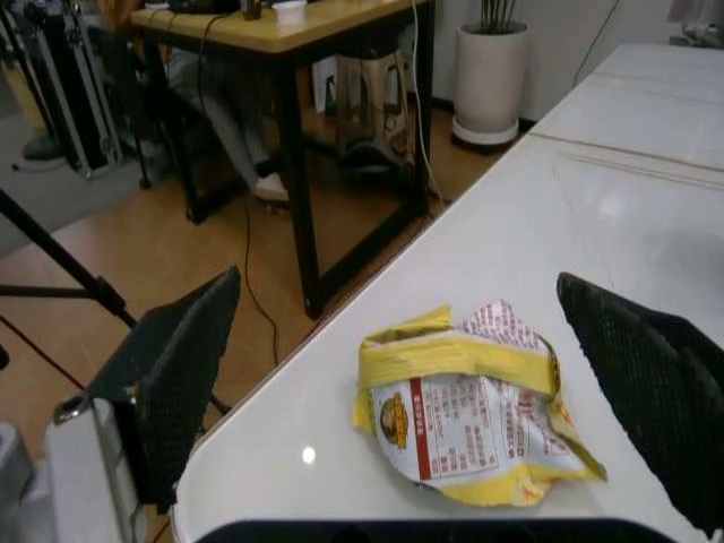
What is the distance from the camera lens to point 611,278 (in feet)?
0.780

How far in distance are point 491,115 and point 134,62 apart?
1793 mm

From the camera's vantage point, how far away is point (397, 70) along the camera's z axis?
2118mm

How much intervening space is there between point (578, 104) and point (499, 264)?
0.925ft

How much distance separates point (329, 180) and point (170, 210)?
0.870 m

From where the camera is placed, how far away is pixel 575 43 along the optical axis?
199.6 centimetres

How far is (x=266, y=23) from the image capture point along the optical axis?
109.6 centimetres

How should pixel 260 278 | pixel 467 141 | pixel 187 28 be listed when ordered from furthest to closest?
pixel 467 141, pixel 260 278, pixel 187 28

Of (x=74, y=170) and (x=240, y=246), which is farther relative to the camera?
(x=74, y=170)

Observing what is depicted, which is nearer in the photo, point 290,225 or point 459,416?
point 459,416

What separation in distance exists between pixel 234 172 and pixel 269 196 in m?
0.521

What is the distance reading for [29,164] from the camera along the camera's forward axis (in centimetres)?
248.0

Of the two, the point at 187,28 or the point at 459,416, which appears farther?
the point at 187,28

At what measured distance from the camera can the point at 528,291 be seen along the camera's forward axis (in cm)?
23.4

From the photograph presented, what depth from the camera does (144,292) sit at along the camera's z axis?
152.7 centimetres

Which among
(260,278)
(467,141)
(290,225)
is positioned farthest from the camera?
(467,141)

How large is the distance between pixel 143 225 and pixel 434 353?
2091 mm

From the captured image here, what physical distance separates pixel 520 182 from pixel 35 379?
161.1 centimetres

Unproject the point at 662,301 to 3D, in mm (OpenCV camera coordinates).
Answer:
(182, 13, 220)

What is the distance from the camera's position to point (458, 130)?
2.135m

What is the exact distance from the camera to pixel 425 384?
159 mm

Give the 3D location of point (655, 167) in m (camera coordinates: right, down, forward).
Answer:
(0.261, -0.070, 0.324)

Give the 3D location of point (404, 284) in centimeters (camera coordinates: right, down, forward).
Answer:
(2.9, 0.6, 24.8)
